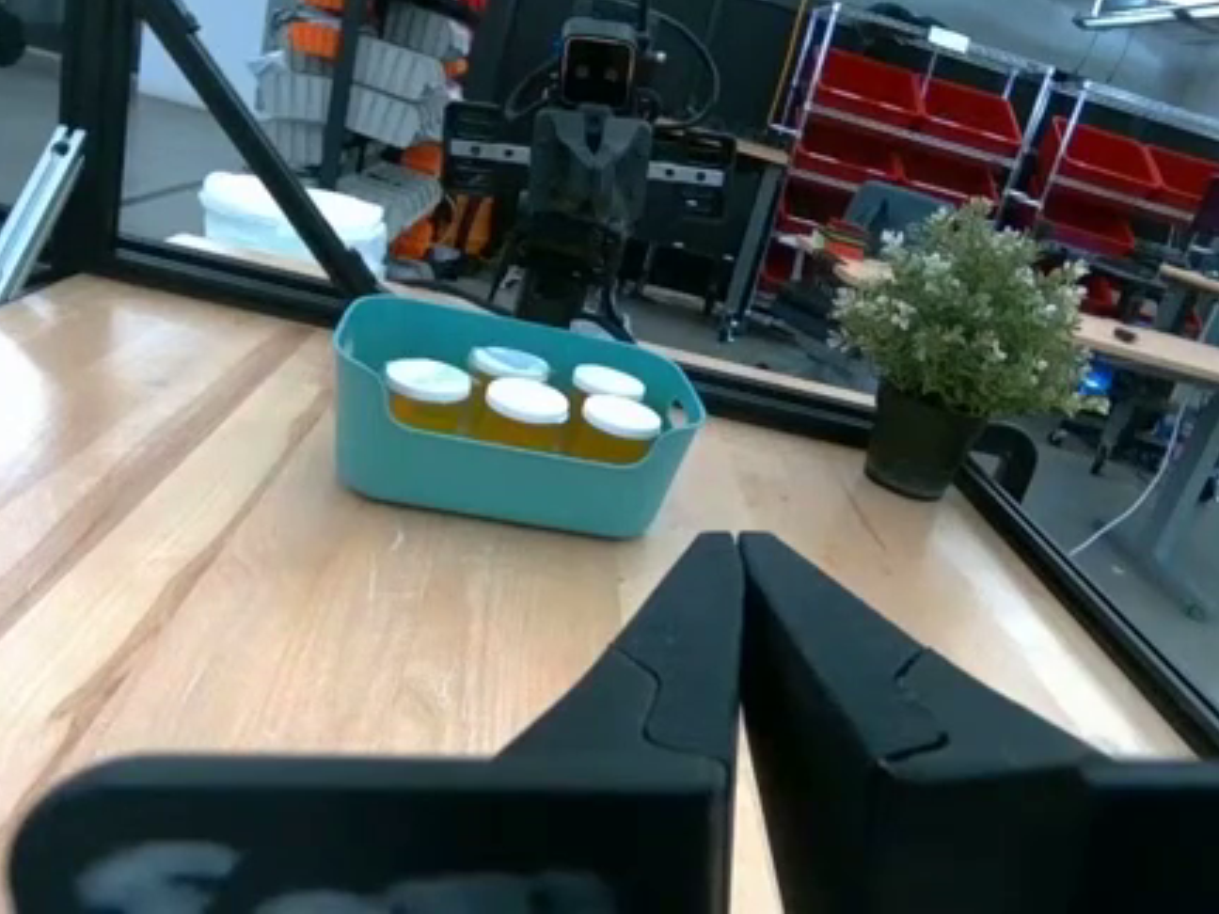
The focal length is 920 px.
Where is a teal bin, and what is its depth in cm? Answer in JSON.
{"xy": [402, 464], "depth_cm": 46.9}
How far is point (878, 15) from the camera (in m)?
4.24
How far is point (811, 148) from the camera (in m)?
4.13
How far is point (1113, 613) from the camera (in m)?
0.56
